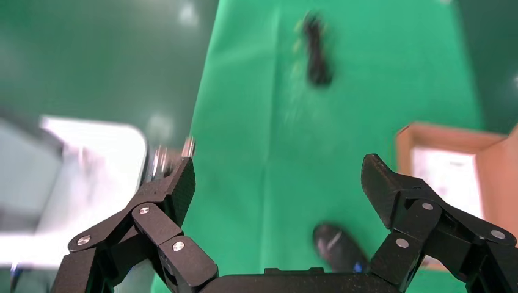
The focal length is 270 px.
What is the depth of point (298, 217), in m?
0.46
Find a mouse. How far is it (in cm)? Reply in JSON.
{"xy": [338, 247], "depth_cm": 41.4}
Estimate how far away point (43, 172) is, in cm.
41.4
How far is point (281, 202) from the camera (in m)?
0.46
